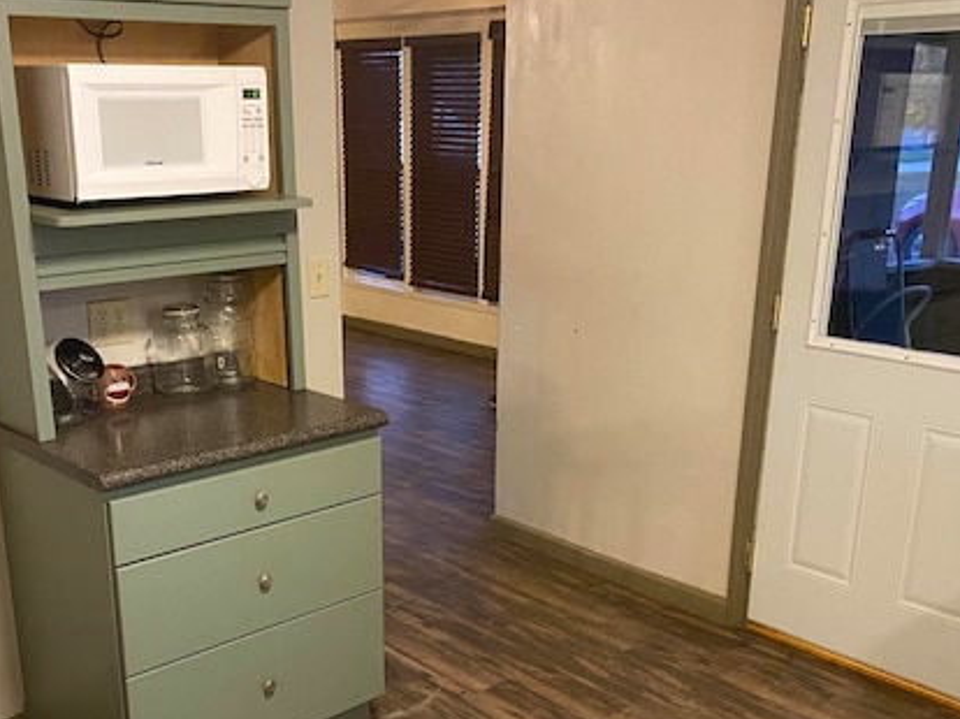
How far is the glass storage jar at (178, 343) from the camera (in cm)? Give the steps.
Edges: (178, 304), (178, 394)
True span ≈ 24.2 cm
Apparent span = 394 − 304 = 90 px
Focal length ≈ 1090 px
Distance from the camera = focal length × true span / apparent span = 1090 × 24.2 / 90 = 293.1 cm
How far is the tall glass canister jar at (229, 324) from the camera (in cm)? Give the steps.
Edges: (227, 274), (232, 387)
True span ≈ 30.8 cm
Apparent span = √((232 − 227)² + (387 − 274)²) = 113 px
Distance from the camera = focal length × true span / apparent span = 1090 × 30.8 / 113 = 297.1 cm
